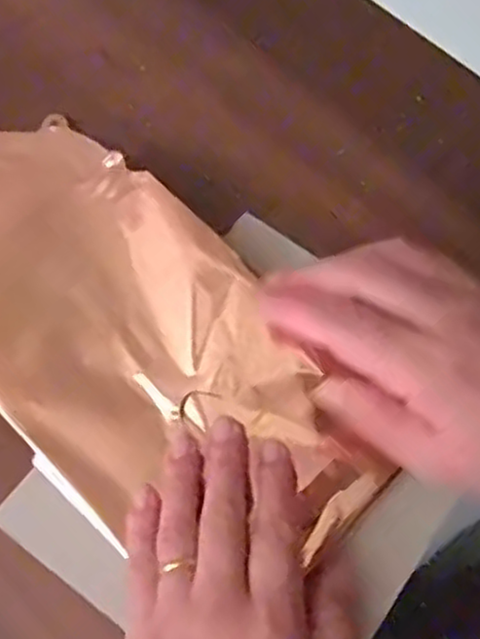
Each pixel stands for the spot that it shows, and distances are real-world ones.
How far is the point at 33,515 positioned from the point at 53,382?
0.060 metres

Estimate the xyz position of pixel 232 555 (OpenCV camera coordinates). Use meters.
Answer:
(-0.003, 0.094, 0.293)

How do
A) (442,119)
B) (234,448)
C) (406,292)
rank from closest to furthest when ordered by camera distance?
(406,292)
(234,448)
(442,119)

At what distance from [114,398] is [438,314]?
0.515 feet

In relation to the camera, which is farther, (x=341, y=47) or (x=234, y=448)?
(x=341, y=47)

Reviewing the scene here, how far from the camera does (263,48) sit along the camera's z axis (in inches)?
16.92

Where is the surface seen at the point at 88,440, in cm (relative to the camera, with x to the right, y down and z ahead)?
(-6.9, 5.5, 33.7)

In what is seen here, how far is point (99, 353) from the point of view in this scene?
35.2 cm

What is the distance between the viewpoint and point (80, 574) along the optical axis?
1.050 ft

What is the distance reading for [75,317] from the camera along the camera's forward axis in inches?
14.06

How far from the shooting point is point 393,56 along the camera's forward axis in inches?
16.45

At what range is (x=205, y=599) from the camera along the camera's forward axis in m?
0.285

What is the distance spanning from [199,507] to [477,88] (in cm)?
27.8

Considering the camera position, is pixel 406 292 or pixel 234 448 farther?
pixel 234 448

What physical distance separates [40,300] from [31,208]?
0.051m

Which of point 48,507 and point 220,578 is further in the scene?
point 48,507

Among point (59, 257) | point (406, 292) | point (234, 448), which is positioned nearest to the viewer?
point (406, 292)

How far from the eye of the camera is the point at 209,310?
0.350 meters

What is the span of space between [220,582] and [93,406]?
0.103 meters

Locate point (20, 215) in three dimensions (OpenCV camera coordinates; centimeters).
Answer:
(-11.1, -5.2, 37.6)

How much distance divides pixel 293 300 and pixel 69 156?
6.76 inches

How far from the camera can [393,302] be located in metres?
0.275

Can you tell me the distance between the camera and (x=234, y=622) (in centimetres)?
27.7
